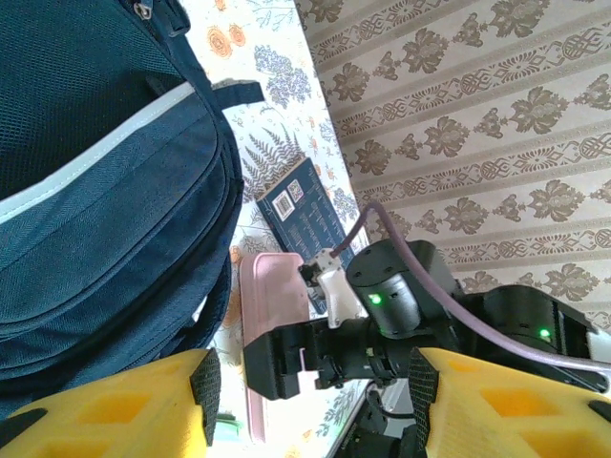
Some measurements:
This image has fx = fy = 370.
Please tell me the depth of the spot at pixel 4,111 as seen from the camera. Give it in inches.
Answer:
Close to 7.6 inches.
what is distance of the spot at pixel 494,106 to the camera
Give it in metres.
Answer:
I'd estimate 0.575 metres.
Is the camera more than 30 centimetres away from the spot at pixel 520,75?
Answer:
Yes
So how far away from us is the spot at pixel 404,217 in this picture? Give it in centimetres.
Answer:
71.4 centimetres.
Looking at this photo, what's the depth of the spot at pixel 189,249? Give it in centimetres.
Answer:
Maybe 26.5 centimetres.
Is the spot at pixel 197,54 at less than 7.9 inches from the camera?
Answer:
No
